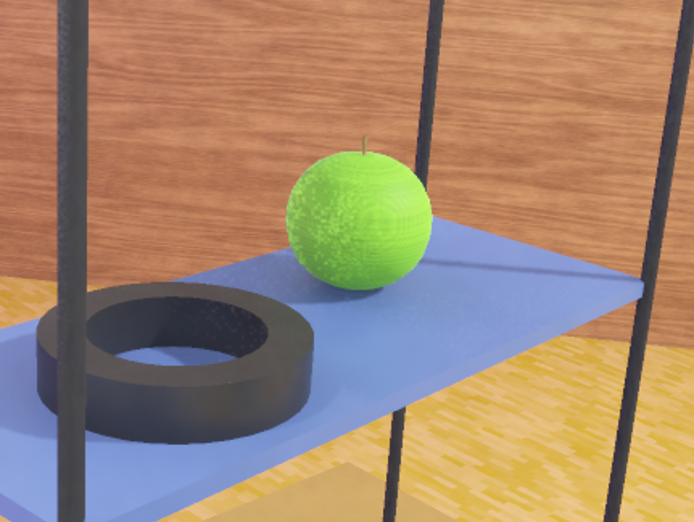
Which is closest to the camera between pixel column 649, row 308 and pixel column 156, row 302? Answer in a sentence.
Pixel column 156, row 302 is nearer.
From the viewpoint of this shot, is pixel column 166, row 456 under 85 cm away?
Yes.
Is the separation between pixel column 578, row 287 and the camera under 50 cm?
No.
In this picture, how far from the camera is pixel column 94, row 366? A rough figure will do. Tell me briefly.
49 cm.
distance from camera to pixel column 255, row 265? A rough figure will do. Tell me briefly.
About 68 cm from the camera.
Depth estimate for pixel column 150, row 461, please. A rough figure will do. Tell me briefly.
Depth: 47 cm.
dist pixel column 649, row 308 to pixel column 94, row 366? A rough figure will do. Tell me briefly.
Estimated: 35 cm.
